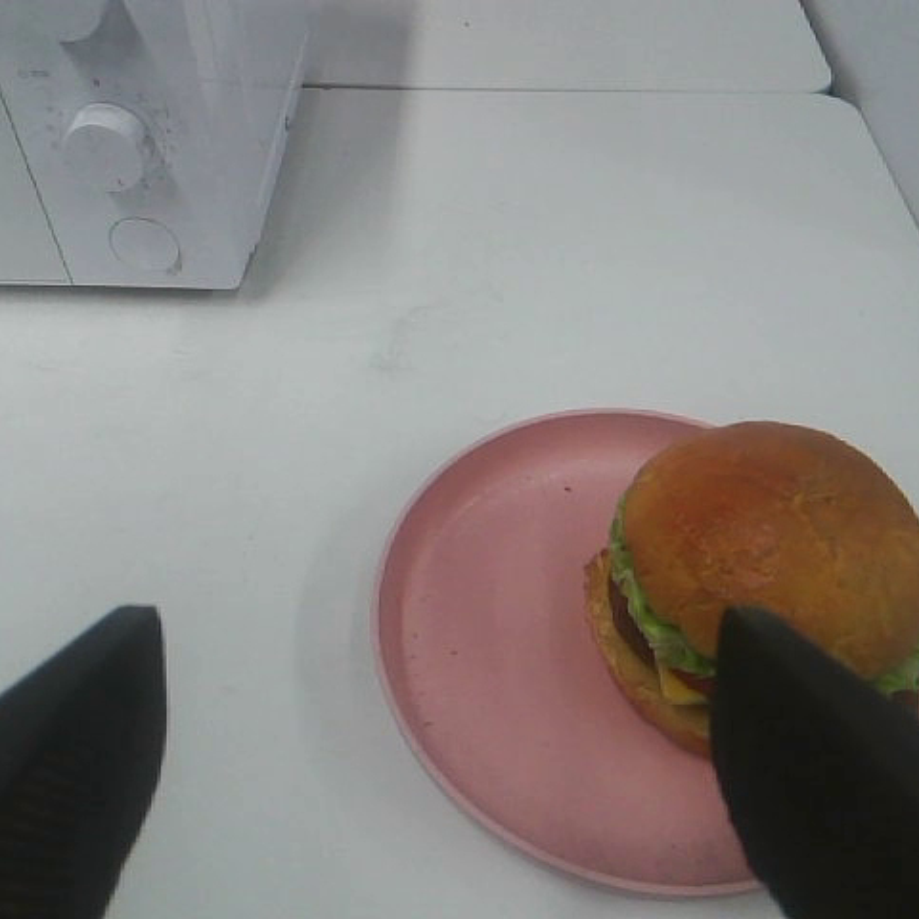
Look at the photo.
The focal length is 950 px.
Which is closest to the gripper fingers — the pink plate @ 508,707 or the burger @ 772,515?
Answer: the burger
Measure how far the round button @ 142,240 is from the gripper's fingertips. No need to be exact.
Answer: around 43 cm
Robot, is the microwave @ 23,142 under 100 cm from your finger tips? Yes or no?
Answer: yes
